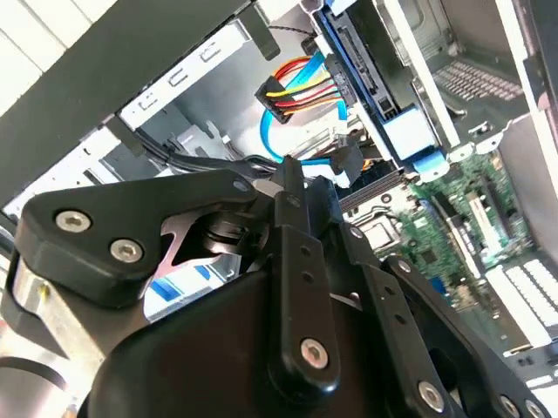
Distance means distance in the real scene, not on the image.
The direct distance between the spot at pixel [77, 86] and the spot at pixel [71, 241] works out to 146 mm.
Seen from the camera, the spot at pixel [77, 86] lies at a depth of 178 mm.
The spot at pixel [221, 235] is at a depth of 109 mm.
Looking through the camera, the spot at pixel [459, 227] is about 320 mm away.
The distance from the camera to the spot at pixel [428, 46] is 315 mm.
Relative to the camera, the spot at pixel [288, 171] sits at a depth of 143 mm.
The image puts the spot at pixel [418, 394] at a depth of 65 mm.
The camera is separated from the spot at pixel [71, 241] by 67 mm.
